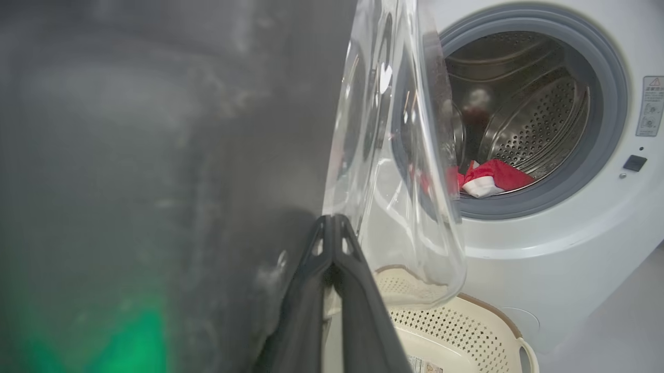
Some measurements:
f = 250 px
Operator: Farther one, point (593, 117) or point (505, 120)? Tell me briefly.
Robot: Point (505, 120) is farther.
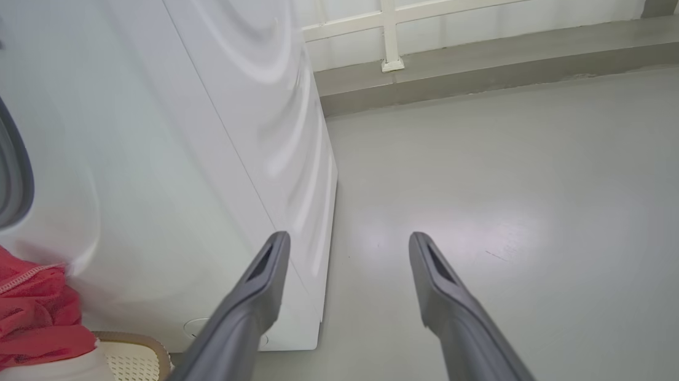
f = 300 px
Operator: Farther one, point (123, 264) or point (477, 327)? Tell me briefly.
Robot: Point (123, 264) is farther.
